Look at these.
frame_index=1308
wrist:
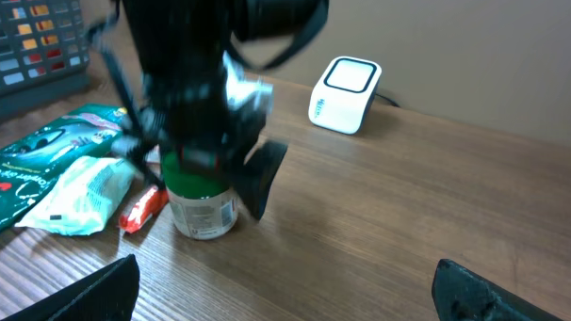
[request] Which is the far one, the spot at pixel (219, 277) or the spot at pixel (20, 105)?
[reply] the spot at pixel (20, 105)
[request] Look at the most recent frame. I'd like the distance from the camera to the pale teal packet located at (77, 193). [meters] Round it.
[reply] approximately 0.29 m
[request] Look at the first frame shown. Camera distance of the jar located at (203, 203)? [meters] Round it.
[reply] approximately 0.27 m
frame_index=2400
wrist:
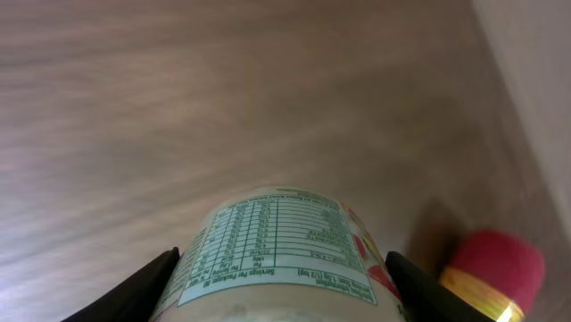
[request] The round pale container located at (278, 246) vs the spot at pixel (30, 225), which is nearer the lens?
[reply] the round pale container located at (278, 246)
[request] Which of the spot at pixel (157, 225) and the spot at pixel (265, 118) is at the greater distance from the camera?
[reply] the spot at pixel (265, 118)
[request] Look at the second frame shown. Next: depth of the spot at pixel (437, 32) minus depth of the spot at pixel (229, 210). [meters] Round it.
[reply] approximately 0.24 m
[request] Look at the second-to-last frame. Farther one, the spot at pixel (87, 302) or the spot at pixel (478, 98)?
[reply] the spot at pixel (478, 98)
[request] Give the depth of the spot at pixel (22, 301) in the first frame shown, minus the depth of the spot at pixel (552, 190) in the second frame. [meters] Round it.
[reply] -0.10 m
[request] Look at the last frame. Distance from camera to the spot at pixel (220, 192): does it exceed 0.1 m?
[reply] yes
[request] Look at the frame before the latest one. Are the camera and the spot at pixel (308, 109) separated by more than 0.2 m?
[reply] yes
